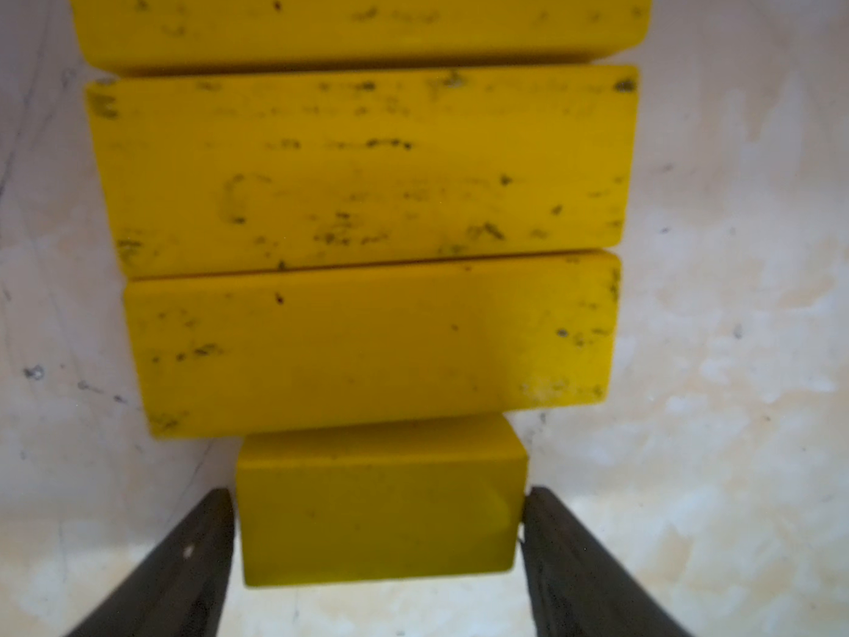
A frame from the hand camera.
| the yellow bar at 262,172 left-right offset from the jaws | left: 0.02 m |
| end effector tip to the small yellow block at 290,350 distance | 0.05 m |
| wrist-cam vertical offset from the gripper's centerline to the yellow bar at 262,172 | up: 0.07 m |
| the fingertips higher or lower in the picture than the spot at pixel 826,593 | higher |
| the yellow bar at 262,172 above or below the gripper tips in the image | above |
